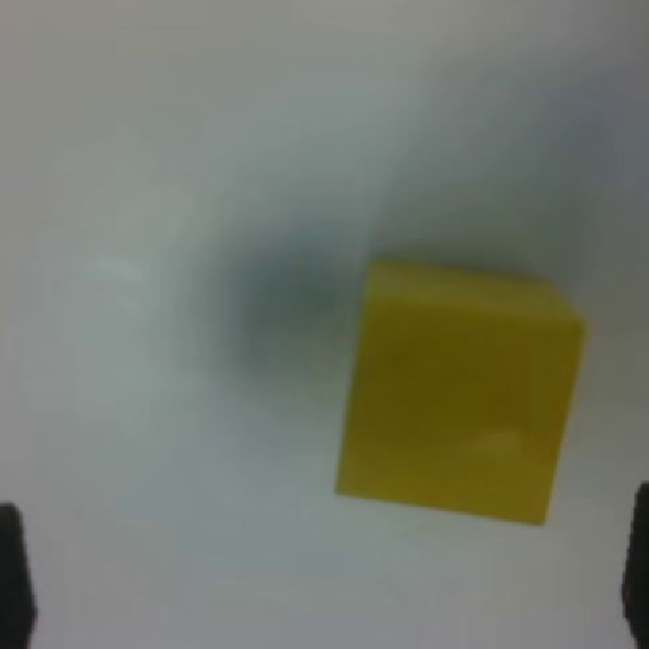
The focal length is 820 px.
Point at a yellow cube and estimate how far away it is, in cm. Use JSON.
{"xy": [457, 394], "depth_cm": 14.2}
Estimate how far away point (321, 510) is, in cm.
18.4
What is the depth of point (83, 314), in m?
0.18
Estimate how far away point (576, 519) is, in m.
0.18
